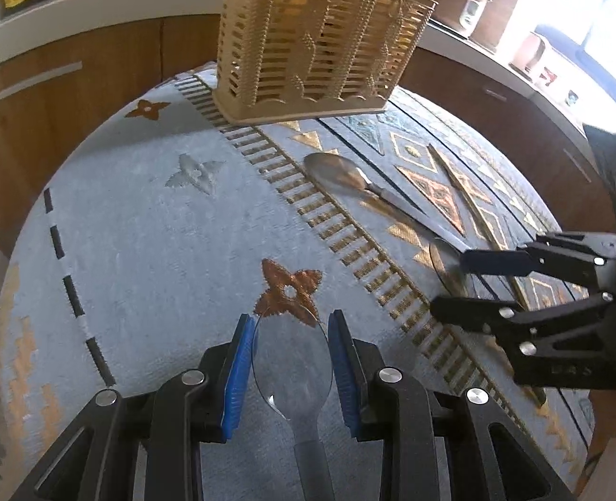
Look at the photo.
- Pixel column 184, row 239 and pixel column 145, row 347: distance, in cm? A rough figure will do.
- 6 cm
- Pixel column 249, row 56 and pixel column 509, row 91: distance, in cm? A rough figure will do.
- 82 cm
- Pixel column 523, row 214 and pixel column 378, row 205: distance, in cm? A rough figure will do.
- 22 cm
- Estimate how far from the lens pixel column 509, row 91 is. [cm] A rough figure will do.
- 60 cm
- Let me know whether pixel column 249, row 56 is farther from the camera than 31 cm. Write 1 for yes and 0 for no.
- 0
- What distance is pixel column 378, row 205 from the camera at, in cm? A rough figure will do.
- 21 cm
